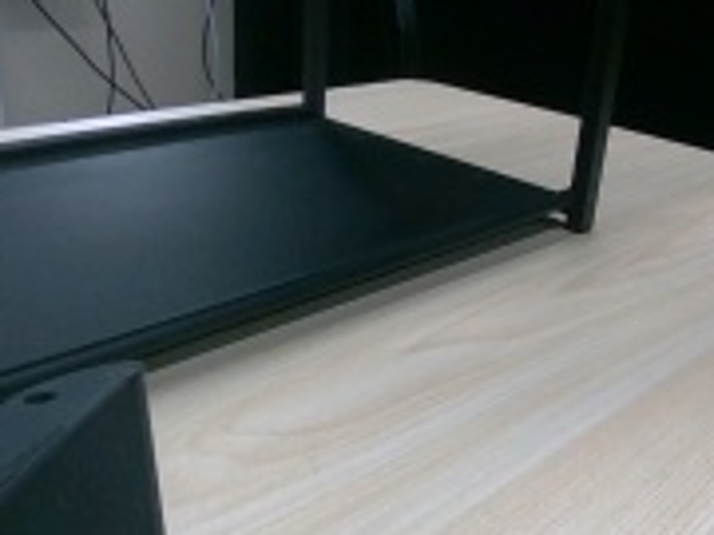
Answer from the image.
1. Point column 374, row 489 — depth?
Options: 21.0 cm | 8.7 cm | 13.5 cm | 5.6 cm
21.0 cm
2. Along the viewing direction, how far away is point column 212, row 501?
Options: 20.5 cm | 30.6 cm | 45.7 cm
20.5 cm
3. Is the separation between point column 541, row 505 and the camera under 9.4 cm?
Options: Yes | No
No
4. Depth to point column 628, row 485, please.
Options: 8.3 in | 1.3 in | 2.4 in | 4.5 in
8.3 in
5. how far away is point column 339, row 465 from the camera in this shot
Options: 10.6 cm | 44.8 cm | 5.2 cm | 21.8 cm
21.8 cm
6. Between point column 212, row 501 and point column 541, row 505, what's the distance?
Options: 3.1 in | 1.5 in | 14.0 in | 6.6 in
3.1 in
